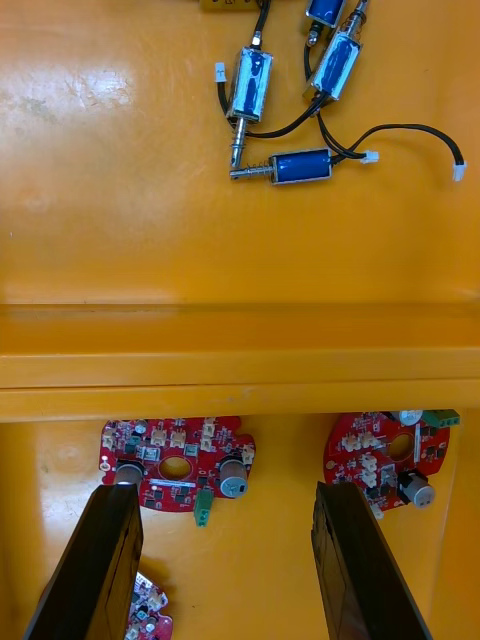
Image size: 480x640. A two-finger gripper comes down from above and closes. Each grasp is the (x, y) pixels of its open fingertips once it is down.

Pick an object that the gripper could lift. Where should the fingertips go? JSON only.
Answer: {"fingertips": [[229, 36], [291, 205]]}

